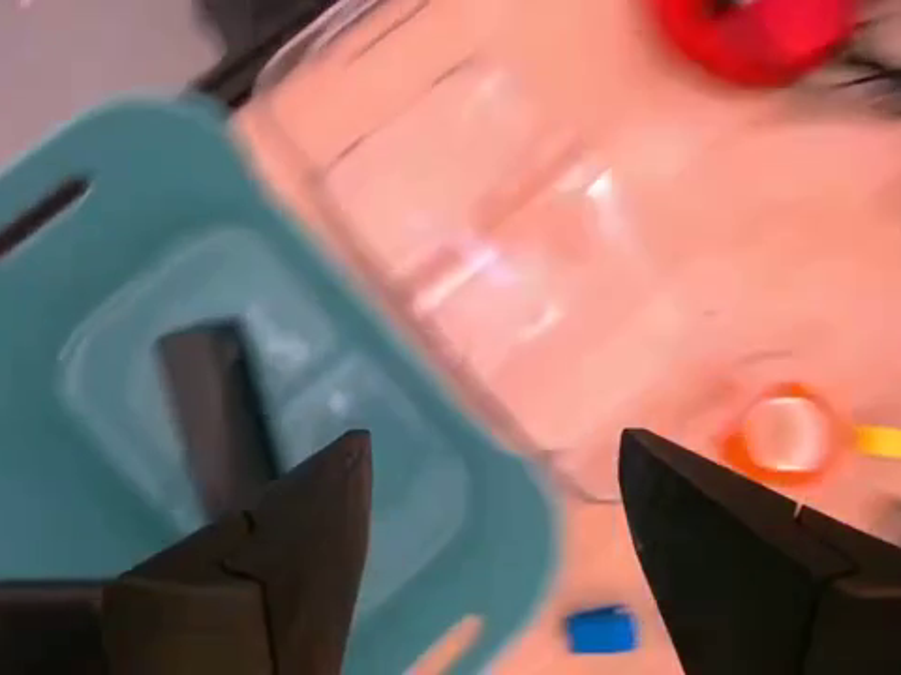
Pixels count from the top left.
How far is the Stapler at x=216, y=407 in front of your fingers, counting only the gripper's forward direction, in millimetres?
172 mm
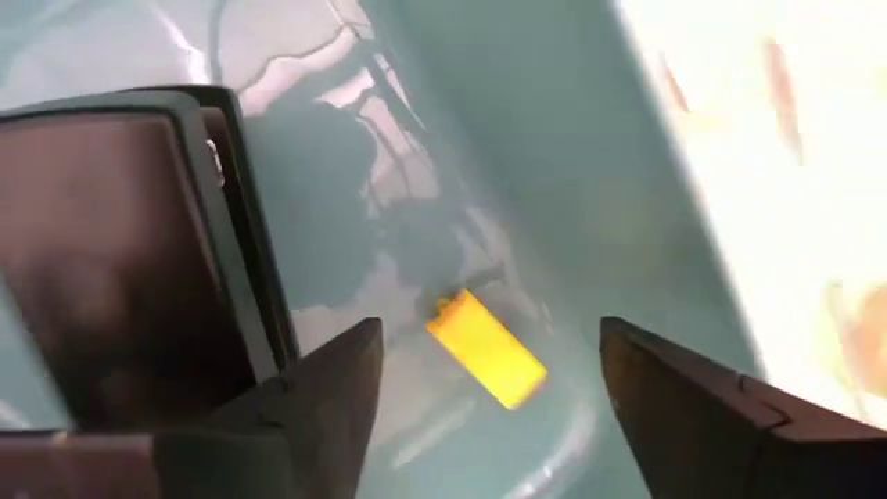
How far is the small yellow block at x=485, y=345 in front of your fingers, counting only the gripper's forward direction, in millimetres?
31 mm
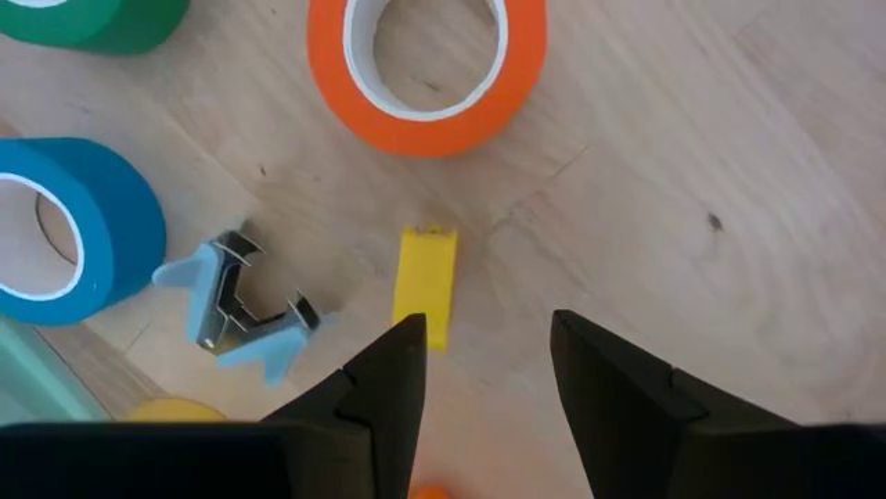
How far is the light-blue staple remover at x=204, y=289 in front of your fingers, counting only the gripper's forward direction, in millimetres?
35 mm
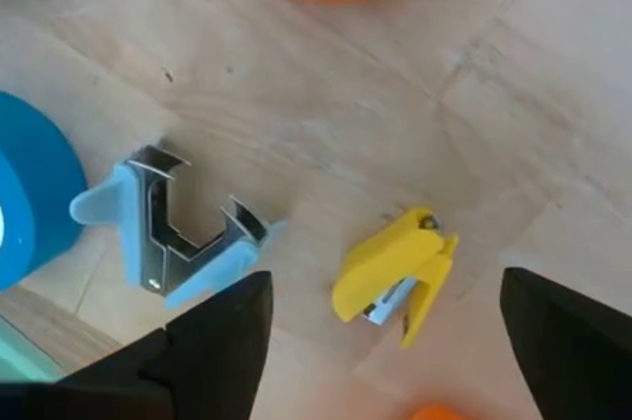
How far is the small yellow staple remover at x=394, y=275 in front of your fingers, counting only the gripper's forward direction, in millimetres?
23 mm
